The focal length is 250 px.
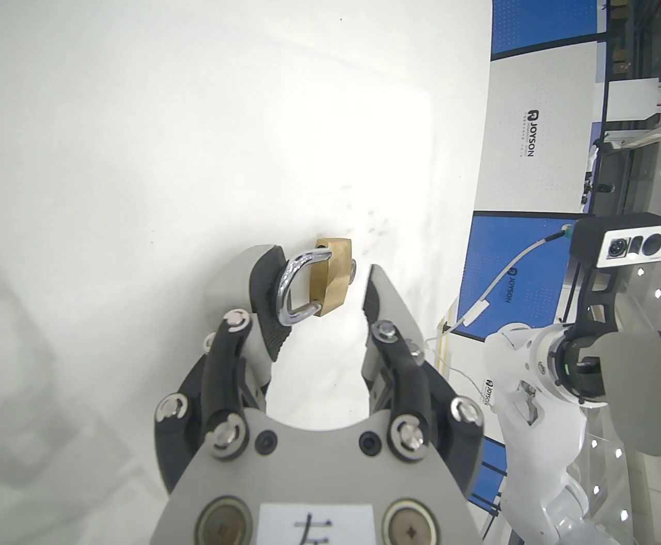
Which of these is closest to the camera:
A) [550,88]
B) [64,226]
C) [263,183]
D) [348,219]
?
[64,226]

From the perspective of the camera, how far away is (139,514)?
0.103 m

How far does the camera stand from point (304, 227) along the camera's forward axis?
0.143 meters

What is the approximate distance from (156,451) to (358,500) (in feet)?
0.175

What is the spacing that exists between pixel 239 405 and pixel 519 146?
3.058 m

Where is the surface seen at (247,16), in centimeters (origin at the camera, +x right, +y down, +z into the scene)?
(-3.1, -10.7, 9.6)

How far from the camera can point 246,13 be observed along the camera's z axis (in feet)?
0.311

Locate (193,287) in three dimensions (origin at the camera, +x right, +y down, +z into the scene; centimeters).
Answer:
(-5.4, 0.6, 10.3)

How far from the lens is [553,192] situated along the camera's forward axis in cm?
210.8

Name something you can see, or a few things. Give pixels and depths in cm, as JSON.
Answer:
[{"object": "white tabletop", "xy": [154, 128], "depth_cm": 8.1}, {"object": "chrome shackle", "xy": [335, 278], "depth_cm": 14.8}]

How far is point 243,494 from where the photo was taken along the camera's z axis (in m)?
0.050

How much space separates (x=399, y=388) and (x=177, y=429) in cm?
6.3

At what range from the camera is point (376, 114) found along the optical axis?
0.572 ft

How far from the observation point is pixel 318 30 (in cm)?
12.3

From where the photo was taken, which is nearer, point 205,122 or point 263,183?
point 205,122

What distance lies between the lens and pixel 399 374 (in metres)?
0.075

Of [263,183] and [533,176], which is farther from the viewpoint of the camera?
[533,176]

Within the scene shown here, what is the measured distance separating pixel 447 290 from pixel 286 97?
1.494ft
